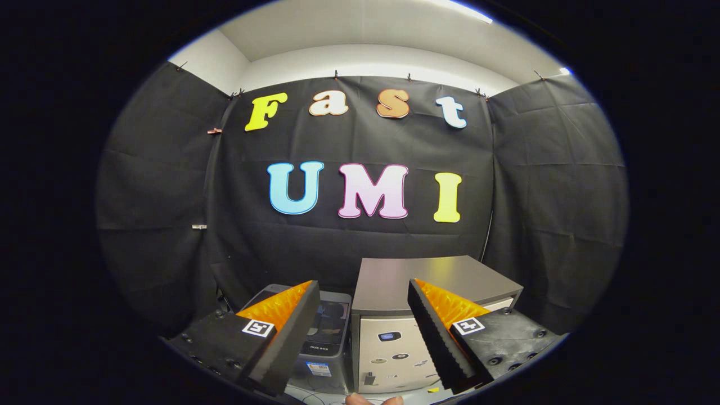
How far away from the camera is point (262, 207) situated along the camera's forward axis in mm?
928

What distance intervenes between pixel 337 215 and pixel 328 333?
0.645 metres

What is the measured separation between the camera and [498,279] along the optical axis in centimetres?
33.6

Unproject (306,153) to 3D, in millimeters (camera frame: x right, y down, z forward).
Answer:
(-321, -352, 928)

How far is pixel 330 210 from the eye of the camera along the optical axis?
36.88 inches

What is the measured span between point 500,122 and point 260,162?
1572 millimetres

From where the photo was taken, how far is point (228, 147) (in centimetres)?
91.4

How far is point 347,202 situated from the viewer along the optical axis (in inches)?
36.90

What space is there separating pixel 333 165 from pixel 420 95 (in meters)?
0.777

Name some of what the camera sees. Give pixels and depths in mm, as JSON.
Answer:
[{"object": "small grey top-loading washing machine", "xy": [330, 323], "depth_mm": 486}, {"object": "grey cabinet", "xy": [438, 279], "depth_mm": 397}]

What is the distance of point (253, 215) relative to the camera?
3.042ft

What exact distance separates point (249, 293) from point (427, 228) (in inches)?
48.67

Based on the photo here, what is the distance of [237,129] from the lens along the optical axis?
2.997 ft

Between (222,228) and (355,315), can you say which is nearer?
(355,315)

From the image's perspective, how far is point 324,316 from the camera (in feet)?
1.706

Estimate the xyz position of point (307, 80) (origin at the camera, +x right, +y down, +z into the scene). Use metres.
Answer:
(-0.399, -1.026, 0.918)
